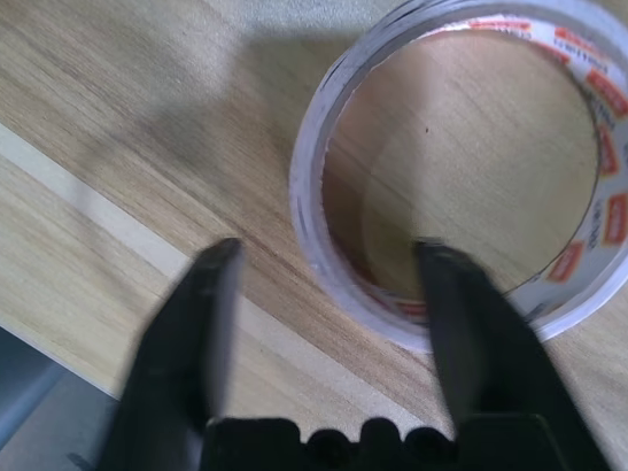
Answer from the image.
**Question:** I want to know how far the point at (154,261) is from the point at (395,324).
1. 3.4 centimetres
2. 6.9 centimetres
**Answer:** 2

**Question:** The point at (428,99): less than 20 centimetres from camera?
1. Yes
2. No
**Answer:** 1

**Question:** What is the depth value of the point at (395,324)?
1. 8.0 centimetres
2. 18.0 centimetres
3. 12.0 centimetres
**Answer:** 3

